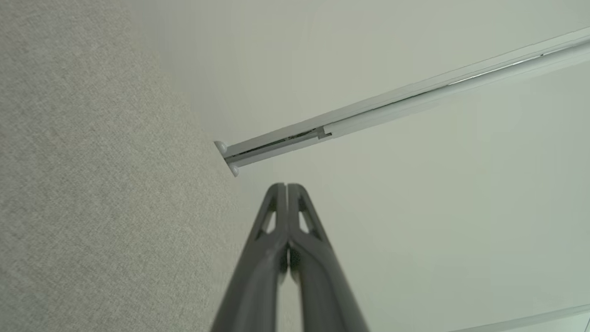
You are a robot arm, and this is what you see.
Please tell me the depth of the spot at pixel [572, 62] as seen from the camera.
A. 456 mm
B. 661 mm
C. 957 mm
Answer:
B.
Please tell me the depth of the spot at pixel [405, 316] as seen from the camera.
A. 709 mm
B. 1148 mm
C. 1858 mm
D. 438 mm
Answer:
B.
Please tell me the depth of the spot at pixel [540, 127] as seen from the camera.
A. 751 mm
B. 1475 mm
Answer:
A.
